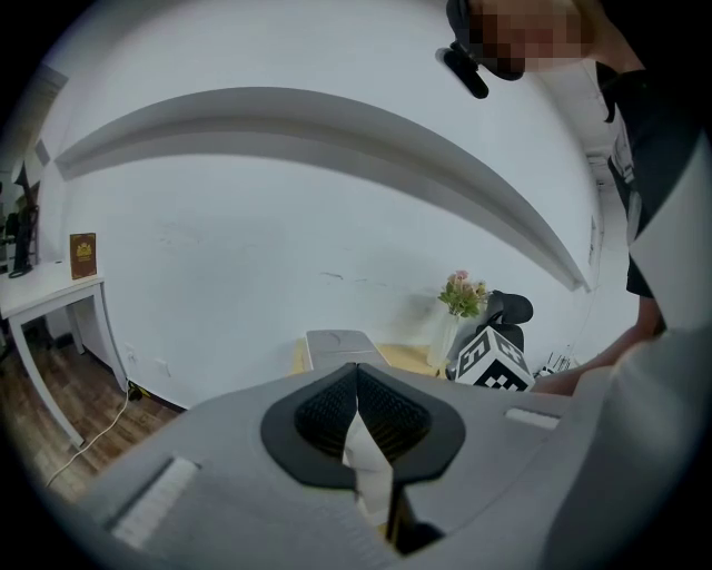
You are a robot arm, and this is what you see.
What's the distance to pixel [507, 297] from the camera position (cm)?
Its depth is about 66.7 cm.
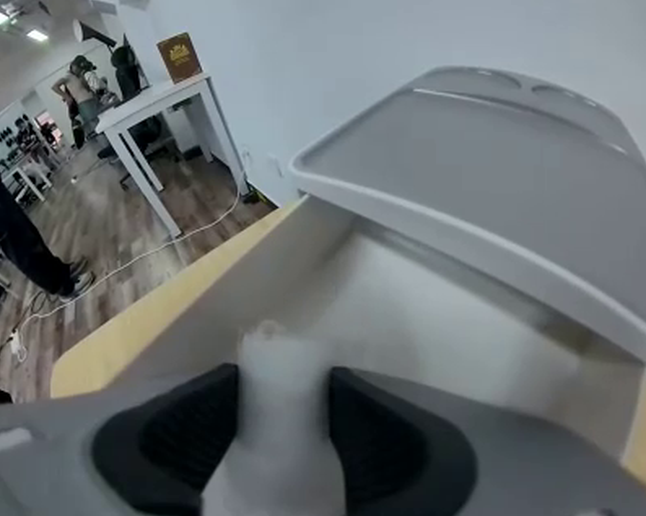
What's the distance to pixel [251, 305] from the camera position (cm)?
Its depth is about 13.6 cm.
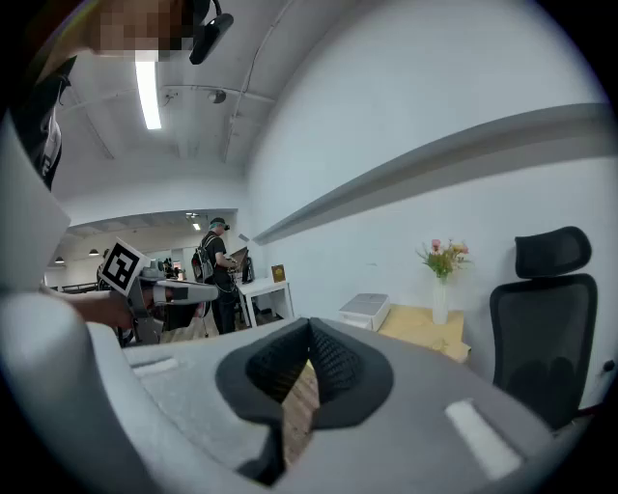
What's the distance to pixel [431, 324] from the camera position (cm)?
Its depth is about 50.1 cm.
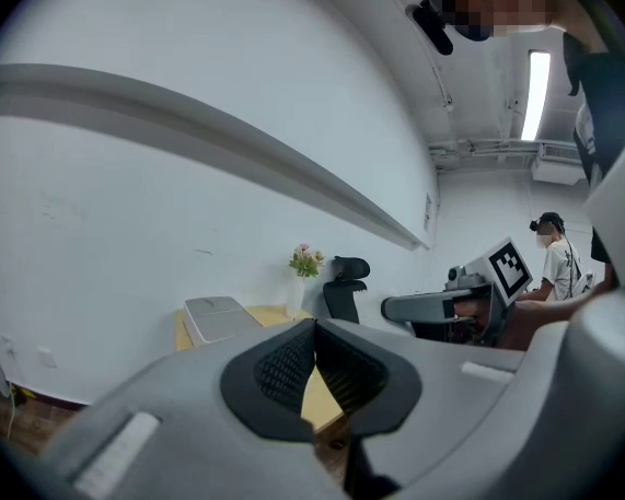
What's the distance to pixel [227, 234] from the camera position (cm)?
Its depth is about 69.0 cm.
